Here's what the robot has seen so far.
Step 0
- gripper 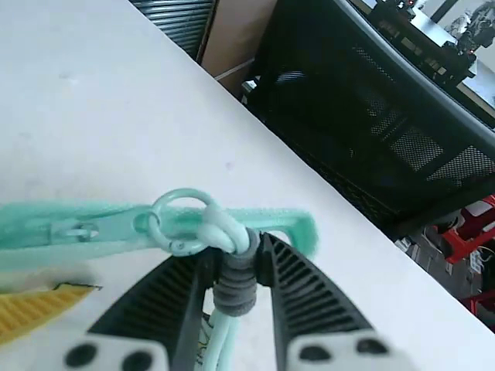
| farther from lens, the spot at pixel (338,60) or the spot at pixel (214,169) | the spot at pixel (338,60) |
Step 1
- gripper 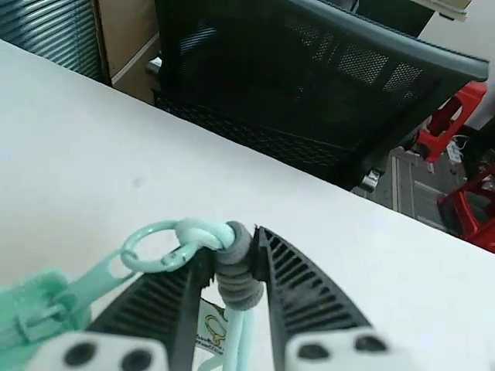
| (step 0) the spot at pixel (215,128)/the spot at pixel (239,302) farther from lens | the spot at pixel (215,128) |
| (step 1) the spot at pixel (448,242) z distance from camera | 512 millimeters |
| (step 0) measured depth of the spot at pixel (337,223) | 500 millimeters |
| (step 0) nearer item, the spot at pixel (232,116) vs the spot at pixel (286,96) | the spot at pixel (232,116) |
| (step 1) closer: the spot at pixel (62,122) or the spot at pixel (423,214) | the spot at pixel (62,122) |
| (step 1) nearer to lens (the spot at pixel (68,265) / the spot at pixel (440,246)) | the spot at pixel (68,265) |
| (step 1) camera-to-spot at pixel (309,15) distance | 473 millimeters |
